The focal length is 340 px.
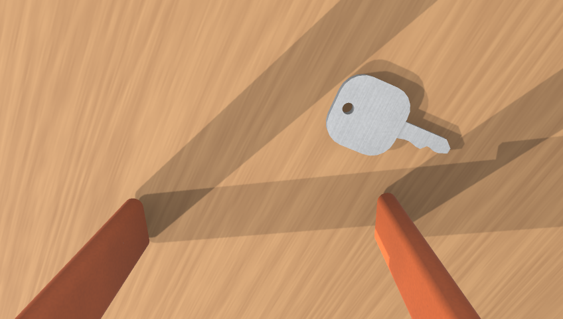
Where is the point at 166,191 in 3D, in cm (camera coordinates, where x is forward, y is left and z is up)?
(13.0, 4.4, -1.2)

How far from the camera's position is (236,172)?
127 mm

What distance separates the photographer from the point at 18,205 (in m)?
0.133

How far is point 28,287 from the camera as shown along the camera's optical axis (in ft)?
0.480

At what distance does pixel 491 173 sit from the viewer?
0.126 metres

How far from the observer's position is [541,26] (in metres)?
0.109

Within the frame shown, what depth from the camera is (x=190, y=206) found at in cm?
13.2

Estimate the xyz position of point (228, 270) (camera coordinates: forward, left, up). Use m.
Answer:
(0.143, 0.022, -0.047)

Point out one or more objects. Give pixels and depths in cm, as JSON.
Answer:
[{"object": "key", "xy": [376, 118], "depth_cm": 11.6}]

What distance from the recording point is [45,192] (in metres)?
0.131

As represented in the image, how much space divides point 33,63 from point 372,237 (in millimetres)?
138

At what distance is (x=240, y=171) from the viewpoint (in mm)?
127
